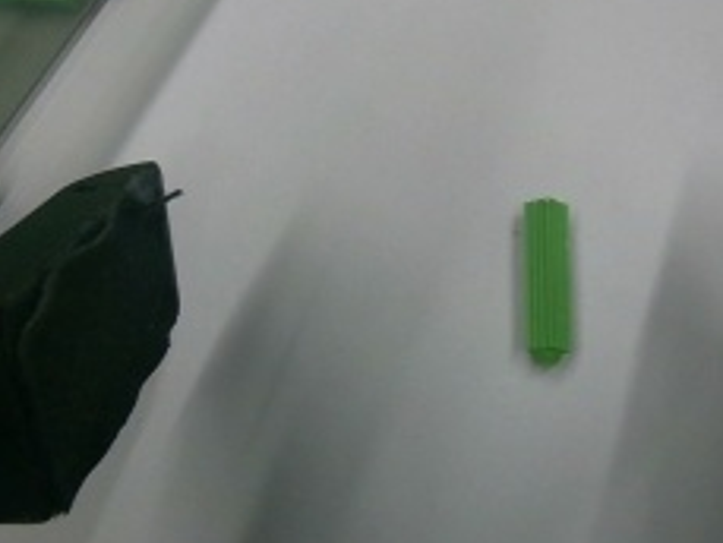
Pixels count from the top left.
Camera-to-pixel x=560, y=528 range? 9.5 cm.
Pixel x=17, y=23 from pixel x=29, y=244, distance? 6.5 cm.
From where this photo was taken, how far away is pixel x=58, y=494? 6.8 cm.
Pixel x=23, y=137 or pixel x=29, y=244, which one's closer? Pixel x=29, y=244.
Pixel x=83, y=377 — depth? 7.3 cm.
